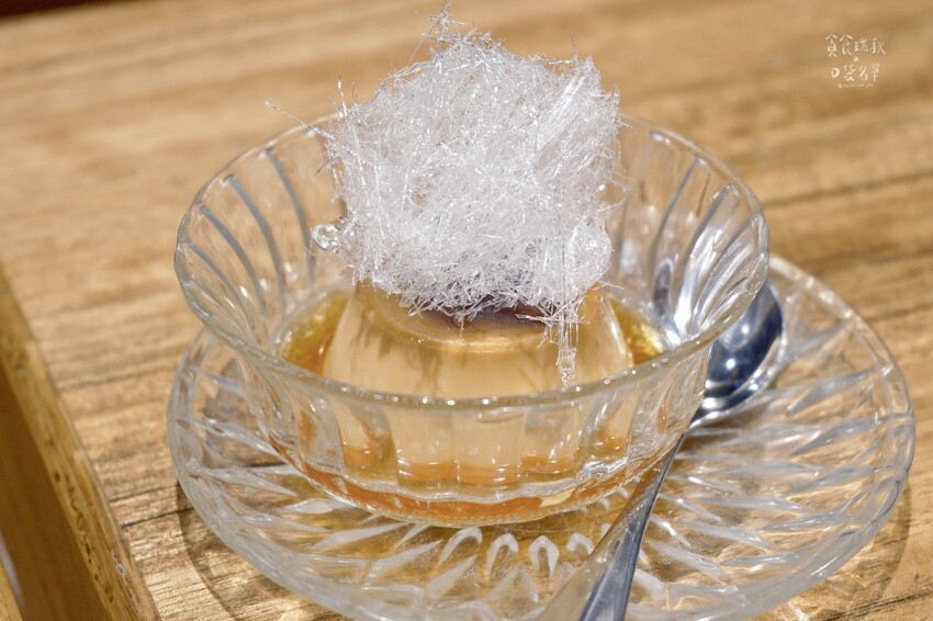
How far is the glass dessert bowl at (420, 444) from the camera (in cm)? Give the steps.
Edges: (175, 264), (768, 264)
Real size ~ 12.5 cm
Size in the image = 768 - 175 = 593 px
Focal length ~ 1840 px
Depth = focal length * real size / size in the image = 1840 * 12.5 / 593 = 38.8 cm
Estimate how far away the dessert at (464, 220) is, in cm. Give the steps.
Edges: (443, 15), (440, 474)
Real size ~ 9.3 cm
Size in the image = sqrt((443 - 440)**2 + (474 - 15)**2) = 459 px
Depth = focal length * real size / size in the image = 1840 * 9.3 / 459 = 37.3 cm
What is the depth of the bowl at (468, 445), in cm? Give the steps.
Edges: (173, 267), (767, 267)
Real size ~ 12.5 cm
Size in the image = 767 - 173 = 594 px
Depth = focal length * real size / size in the image = 1840 * 12.5 / 594 = 38.7 cm
